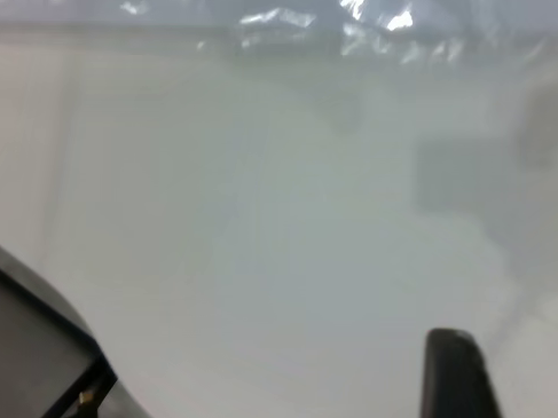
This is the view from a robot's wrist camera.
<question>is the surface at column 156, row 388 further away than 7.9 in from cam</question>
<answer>Yes.</answer>
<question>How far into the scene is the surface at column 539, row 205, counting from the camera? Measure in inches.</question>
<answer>6.9 in from the camera.</answer>
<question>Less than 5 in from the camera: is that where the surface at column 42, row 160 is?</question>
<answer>No.</answer>
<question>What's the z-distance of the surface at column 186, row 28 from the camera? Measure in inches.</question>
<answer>The camera is 7.4 in from the surface at column 186, row 28.</answer>
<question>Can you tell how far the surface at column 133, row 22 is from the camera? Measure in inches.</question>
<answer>Roughly 7.6 in.</answer>
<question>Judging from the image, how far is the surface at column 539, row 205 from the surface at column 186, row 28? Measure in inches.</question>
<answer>approx 4.1 in</answer>
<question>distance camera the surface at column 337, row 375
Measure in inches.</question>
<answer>Approximately 8.8 in.</answer>
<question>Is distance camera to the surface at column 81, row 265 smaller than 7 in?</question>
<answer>No.</answer>
